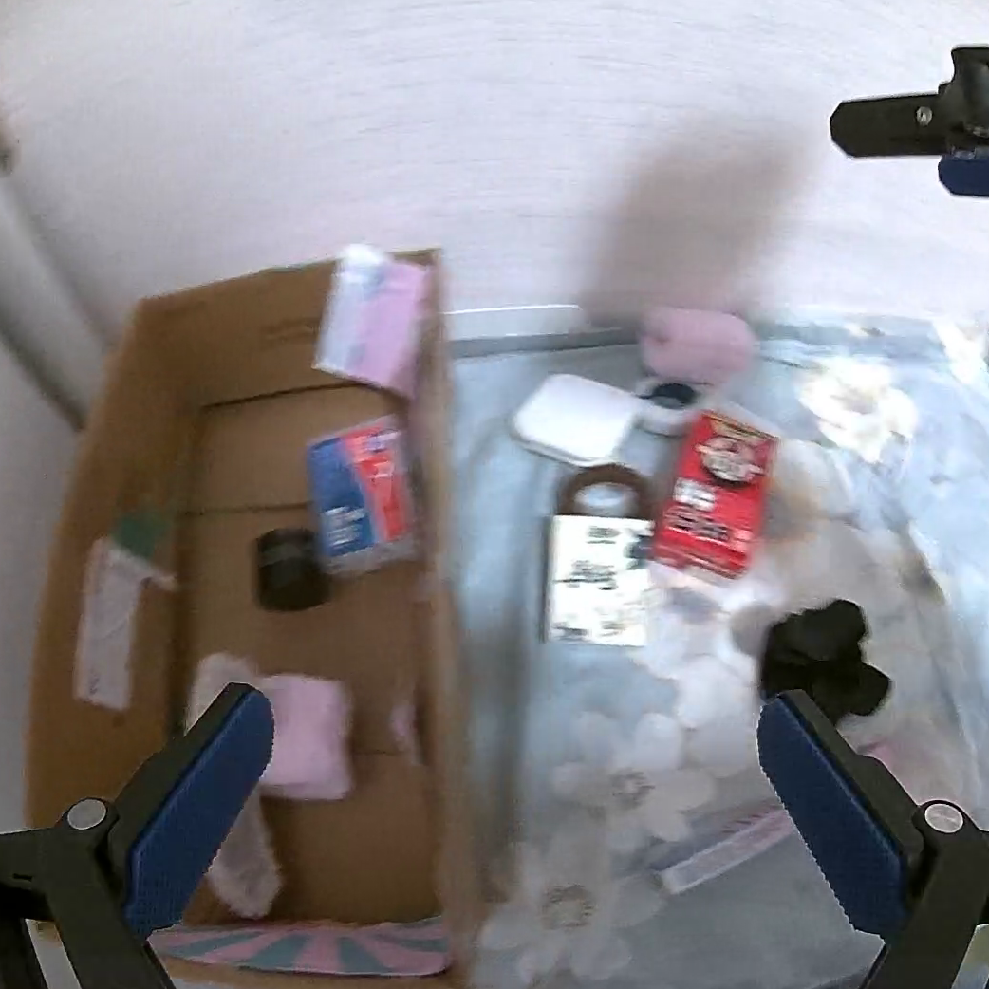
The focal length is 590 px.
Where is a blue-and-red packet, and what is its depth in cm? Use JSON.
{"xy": [365, 494], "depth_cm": 29.9}
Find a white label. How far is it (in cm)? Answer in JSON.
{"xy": [598, 552], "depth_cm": 30.4}
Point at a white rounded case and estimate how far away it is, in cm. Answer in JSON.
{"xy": [572, 419], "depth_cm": 34.9}
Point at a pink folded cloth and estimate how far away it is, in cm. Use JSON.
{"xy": [307, 737], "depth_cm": 24.4}
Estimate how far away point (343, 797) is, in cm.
26.7
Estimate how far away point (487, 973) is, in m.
0.228
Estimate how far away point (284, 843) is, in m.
0.256
